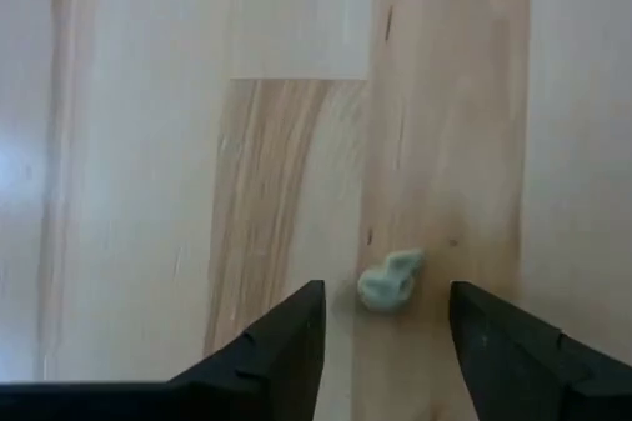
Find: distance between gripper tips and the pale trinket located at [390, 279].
0.6 cm
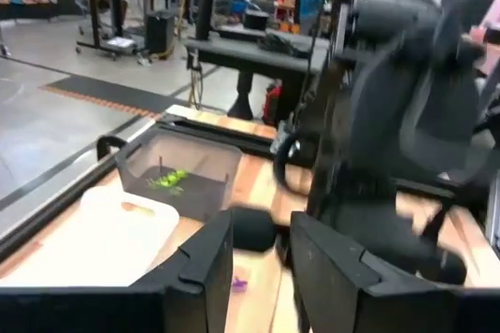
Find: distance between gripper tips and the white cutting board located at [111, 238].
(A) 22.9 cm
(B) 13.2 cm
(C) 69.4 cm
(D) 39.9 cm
(D) 39.9 cm
